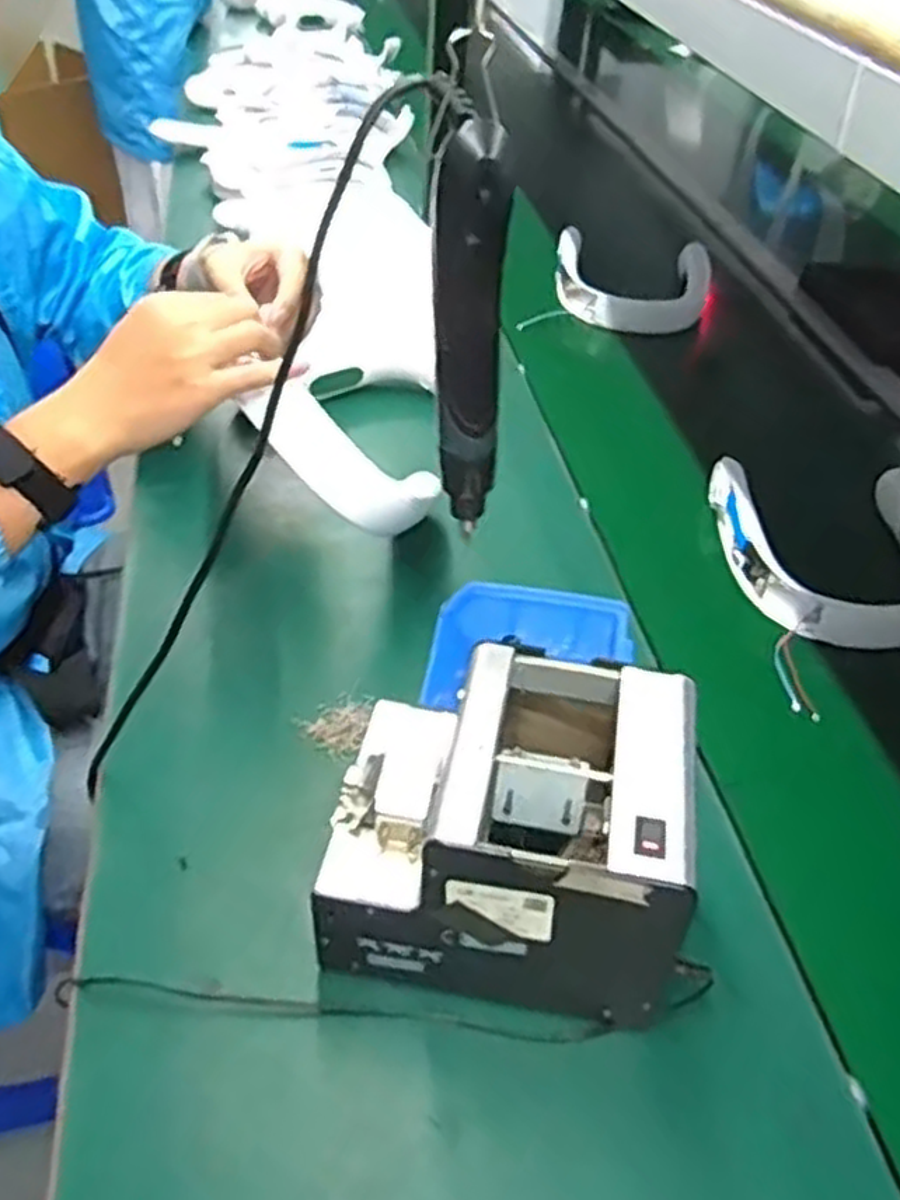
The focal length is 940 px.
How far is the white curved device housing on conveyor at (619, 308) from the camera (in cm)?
123.9
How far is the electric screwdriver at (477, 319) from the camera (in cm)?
47.0
